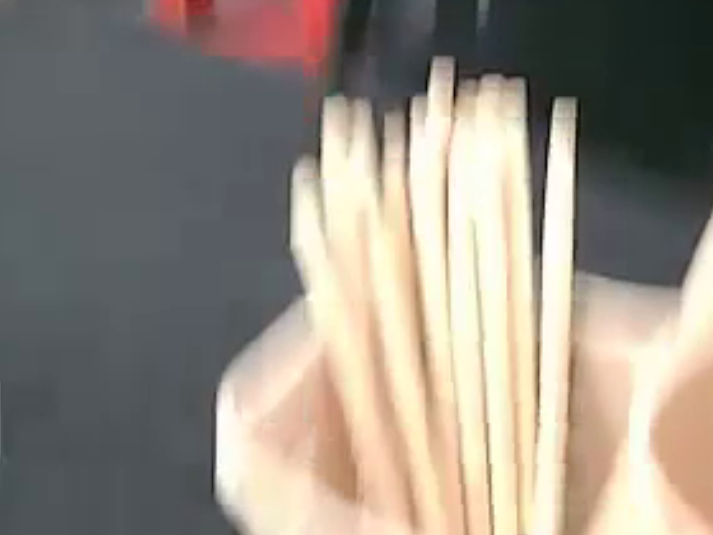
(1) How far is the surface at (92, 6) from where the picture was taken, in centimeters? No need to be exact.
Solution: 59 centimeters.
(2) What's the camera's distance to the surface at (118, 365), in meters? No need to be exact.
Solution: 0.41 meters.
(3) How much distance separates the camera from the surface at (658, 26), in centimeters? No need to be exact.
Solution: 73 centimeters.
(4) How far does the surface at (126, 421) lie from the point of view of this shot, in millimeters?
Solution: 394 millimeters.
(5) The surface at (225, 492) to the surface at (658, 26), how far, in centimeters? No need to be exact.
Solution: 49 centimeters.
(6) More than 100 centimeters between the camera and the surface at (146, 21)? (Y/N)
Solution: N.
